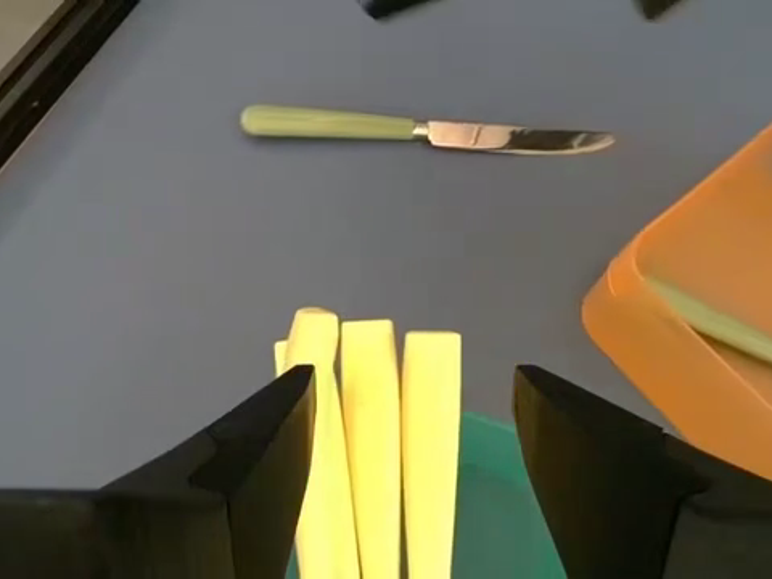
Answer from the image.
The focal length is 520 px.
Q: Horizontal and vertical move so the jaws point at the blade near column 454, row 135? Answer in inches.
A: right 1.6 and up 1.5
Q: Is the green-handled knife near column 269, row 121 less than 4 inches away from the gripper tips or not? Return a boolean.
A: false
Q: Range to the blade near column 454, row 135? Answer in inches.
A: 12.0
